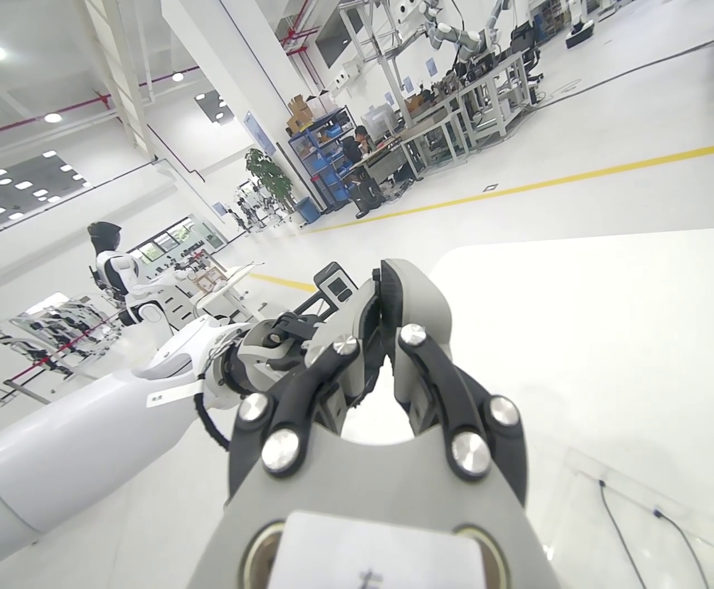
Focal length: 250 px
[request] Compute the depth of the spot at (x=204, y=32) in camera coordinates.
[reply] ~368.4 centimetres
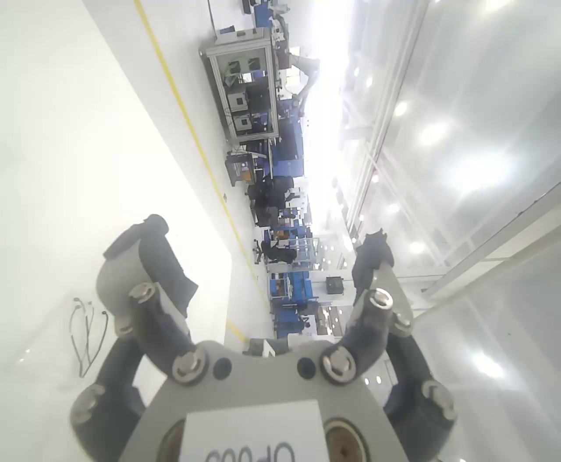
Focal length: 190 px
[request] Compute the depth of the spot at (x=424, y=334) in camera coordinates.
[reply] ~463.5 centimetres
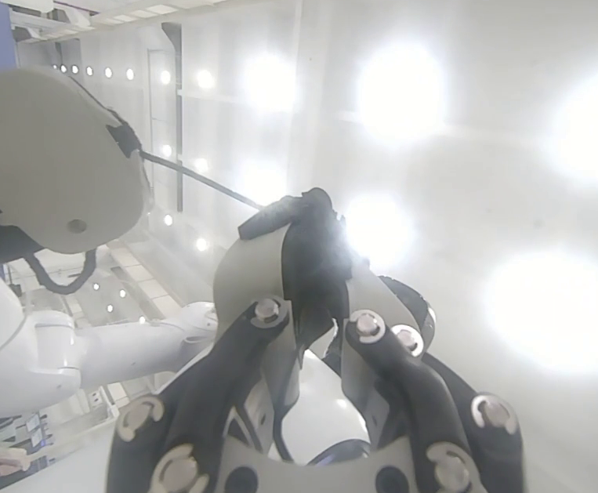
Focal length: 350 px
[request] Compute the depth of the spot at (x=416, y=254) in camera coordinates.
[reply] ~406.3 centimetres
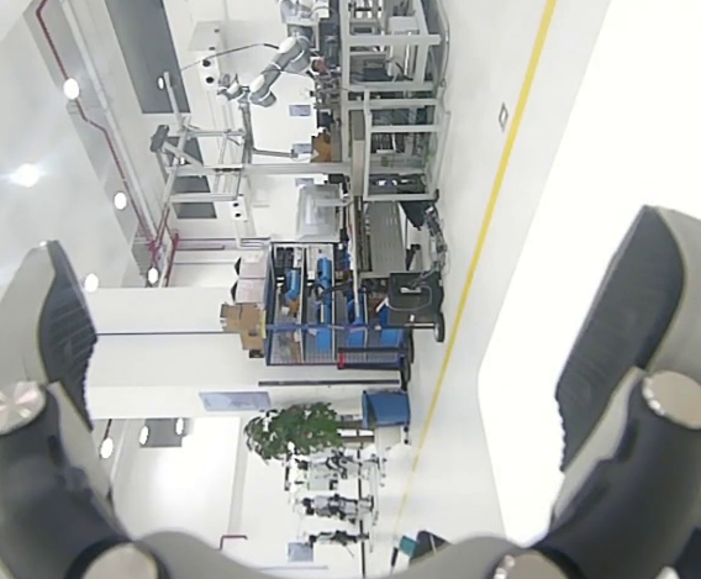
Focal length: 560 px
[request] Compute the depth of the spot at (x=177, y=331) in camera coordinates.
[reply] ~612.3 centimetres
